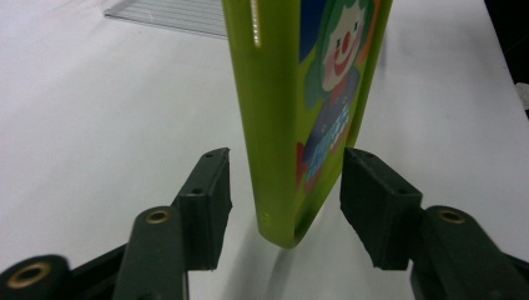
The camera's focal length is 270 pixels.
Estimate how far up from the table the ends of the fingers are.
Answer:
41 mm
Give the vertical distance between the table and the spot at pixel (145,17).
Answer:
0 mm
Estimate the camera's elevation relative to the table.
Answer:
134 mm
